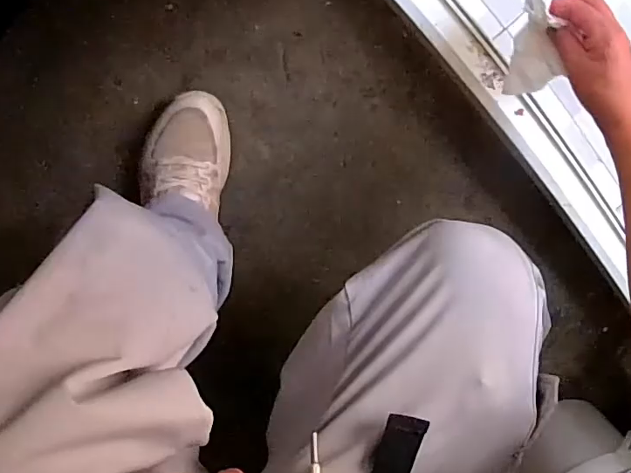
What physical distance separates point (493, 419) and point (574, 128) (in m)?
0.42

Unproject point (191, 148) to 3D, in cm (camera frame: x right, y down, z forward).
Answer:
(-13.6, -9.4, 57.3)

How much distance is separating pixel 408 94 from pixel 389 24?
8.6cm

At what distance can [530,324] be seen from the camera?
0.38 meters

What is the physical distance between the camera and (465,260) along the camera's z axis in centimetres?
37.7

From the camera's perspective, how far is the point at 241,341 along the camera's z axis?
70.5 cm

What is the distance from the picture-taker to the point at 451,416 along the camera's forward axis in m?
0.35

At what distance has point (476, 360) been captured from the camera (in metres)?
0.35

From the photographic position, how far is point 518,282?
37.8 cm

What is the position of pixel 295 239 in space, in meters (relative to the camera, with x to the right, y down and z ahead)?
(-0.024, 0.003, 0.660)

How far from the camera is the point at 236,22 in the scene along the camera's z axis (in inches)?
22.80

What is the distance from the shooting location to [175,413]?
27.1cm

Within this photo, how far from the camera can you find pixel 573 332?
0.70 meters

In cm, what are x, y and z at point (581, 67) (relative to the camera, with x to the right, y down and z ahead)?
(23.2, -14.8, 41.5)
